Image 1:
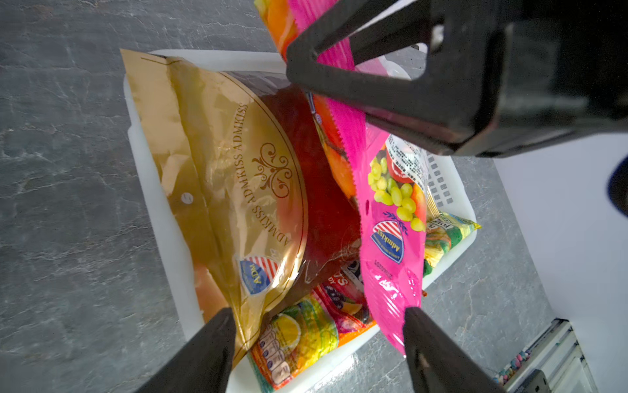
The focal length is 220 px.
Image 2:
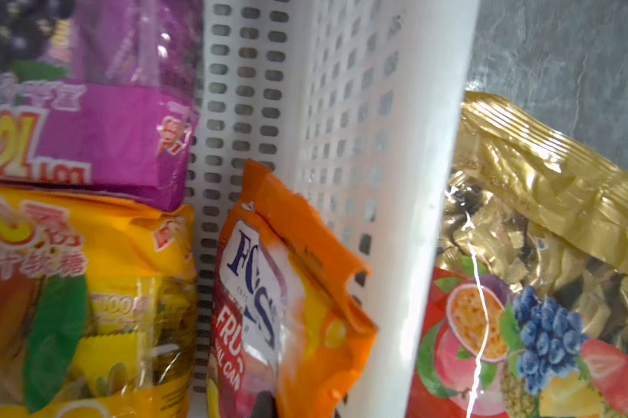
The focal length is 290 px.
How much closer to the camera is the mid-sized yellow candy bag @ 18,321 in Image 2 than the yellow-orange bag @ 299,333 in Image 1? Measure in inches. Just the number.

1.5

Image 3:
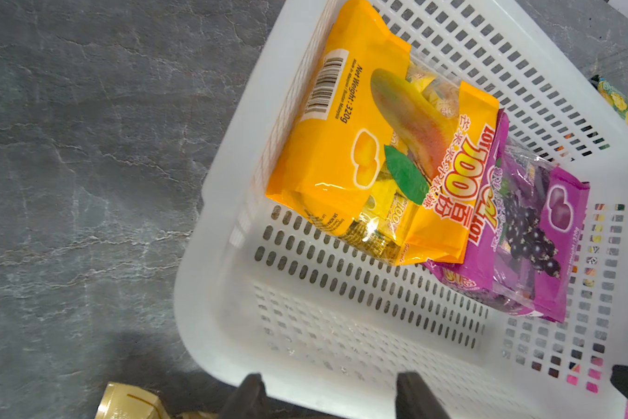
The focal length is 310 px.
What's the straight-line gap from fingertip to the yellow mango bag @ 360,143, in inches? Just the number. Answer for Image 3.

5.6

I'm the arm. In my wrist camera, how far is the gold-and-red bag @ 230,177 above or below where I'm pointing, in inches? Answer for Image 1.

up 1.0

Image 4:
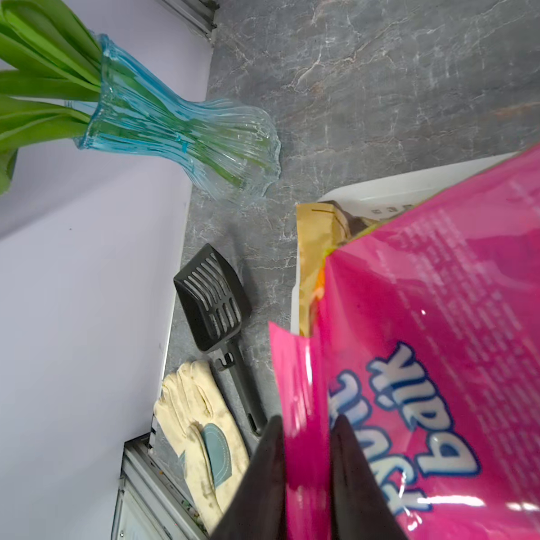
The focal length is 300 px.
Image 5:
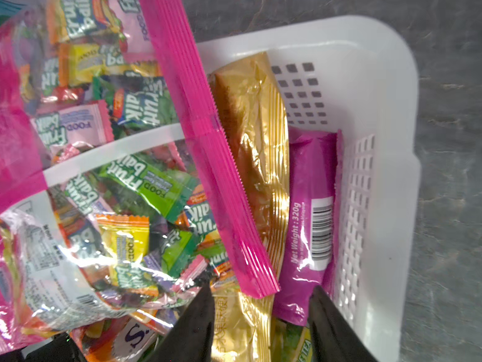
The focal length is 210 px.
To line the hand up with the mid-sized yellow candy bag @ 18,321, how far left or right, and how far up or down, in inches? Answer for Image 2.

left 4.3 and up 0.2

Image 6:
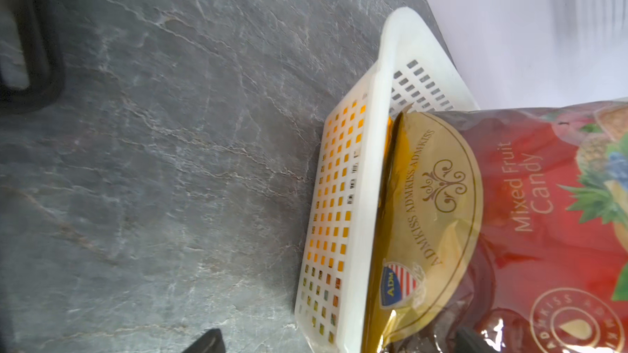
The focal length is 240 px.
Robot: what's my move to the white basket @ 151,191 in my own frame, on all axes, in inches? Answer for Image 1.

left 4.3, up 0.9 and forward 2.7

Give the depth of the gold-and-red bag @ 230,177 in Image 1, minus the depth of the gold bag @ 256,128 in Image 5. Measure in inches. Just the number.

1.5

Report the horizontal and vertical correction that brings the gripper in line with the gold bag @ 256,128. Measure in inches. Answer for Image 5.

left 0.1 and up 2.3

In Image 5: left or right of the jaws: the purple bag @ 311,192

right

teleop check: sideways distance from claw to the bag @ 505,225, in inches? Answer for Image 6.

right 3.6

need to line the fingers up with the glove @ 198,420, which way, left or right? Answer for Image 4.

left

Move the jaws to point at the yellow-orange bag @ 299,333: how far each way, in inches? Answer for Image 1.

left 0.5 and down 2.7

